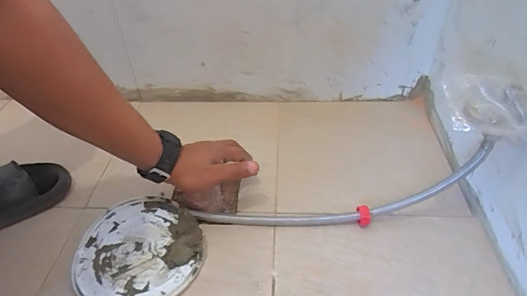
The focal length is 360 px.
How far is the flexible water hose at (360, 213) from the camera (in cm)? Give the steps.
Edges: (195, 217), (495, 142)
Actual size ≈ 42.5 cm
Size in pixels = √((495 − 195)² + (217 − 142)²) = 309 px
Distance = focal length × actual size / size in pixels = 360 × 42.5 / 309 = 49.5 cm
